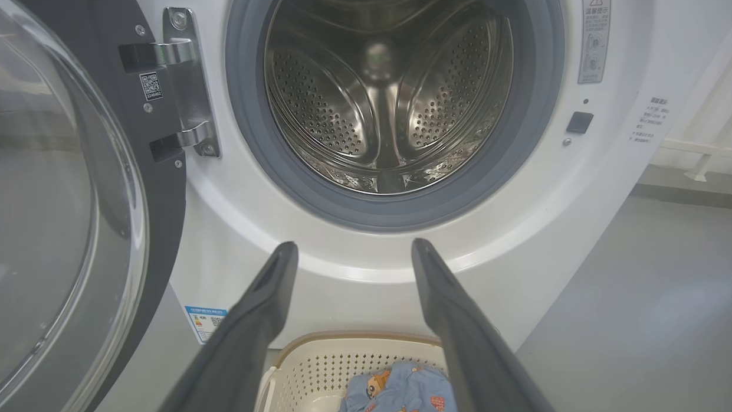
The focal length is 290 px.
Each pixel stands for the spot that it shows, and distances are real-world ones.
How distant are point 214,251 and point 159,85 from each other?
0.215 meters

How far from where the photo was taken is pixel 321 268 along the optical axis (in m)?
0.399

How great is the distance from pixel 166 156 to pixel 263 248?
162 millimetres

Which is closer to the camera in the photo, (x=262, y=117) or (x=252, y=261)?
(x=262, y=117)

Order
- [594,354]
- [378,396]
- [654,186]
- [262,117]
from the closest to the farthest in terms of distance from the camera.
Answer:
[262,117]
[378,396]
[594,354]
[654,186]

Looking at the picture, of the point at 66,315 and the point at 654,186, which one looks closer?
the point at 66,315

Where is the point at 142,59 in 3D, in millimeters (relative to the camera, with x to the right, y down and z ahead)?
(-169, -110, 206)

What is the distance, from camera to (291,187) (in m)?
0.332

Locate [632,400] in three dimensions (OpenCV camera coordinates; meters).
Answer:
(0.475, 0.348, 0.502)

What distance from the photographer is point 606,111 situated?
0.928 feet

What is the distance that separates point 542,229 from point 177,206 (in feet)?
1.331

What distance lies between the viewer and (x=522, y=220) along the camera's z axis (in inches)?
14.29

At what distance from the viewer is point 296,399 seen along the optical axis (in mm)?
447

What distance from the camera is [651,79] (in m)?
0.251

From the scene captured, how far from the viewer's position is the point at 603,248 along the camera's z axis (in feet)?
2.790

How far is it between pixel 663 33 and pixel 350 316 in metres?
0.475

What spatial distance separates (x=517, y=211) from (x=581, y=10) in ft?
0.701

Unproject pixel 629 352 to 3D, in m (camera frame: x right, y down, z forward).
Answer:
(0.537, 0.300, 0.580)

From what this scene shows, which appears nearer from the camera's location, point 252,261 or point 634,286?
point 252,261

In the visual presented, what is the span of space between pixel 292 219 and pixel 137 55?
220 mm

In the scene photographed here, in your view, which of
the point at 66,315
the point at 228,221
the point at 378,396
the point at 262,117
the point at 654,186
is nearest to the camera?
the point at 66,315

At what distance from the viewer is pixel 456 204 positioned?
355 millimetres

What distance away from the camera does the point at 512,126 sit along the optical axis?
30.4cm
